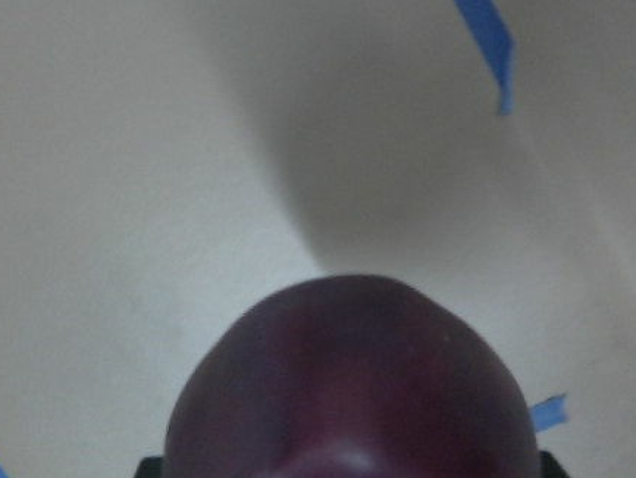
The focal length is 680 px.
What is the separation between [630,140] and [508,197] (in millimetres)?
41

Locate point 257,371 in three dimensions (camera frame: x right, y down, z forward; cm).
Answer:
(-1.1, 2.5, 13.0)

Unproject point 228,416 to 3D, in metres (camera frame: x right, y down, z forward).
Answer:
(-0.017, 0.033, 0.126)

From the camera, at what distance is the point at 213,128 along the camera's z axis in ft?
0.749

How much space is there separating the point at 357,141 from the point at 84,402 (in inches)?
5.64

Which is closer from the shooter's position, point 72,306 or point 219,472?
point 219,472

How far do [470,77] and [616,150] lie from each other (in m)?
0.051

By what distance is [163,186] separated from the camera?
23.5cm

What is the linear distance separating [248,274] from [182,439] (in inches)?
4.33

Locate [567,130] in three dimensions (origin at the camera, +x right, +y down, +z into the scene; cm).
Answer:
(7.9, -3.4, 21.9)

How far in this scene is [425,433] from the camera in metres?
0.119

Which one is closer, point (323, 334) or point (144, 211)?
point (323, 334)

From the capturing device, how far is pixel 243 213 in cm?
23.5

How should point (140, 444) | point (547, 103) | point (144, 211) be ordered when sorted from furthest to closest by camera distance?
point (140, 444), point (144, 211), point (547, 103)

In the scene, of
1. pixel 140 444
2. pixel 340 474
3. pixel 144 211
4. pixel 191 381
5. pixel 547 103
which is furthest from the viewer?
pixel 140 444

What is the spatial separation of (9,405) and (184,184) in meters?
0.115

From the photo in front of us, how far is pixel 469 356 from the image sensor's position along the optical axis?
0.139 metres

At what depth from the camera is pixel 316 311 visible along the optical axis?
139 mm

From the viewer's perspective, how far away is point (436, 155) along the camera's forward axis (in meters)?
0.224

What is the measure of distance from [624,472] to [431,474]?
16.5 centimetres

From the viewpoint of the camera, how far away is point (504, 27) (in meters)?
0.213

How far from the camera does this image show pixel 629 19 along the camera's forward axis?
0.209 m

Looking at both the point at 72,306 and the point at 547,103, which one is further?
the point at 72,306
